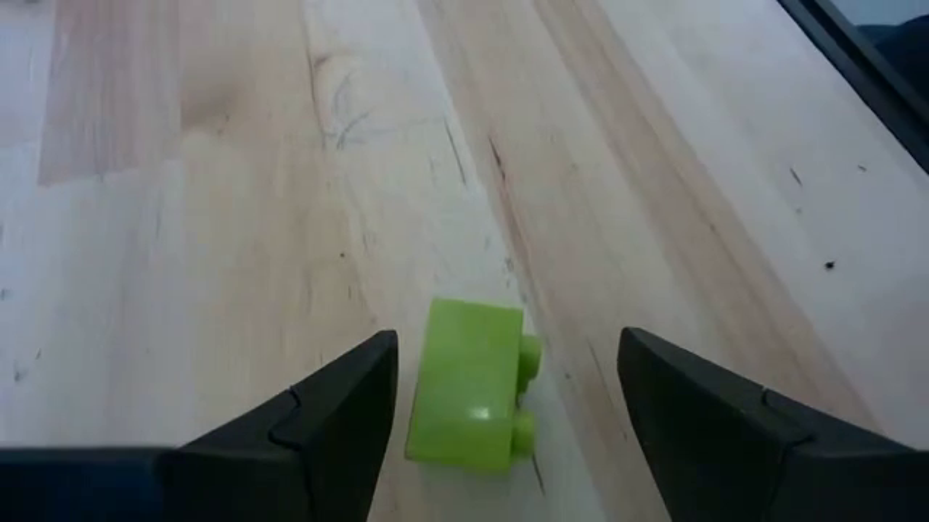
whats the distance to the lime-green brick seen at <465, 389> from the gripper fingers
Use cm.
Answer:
2.3 centimeters
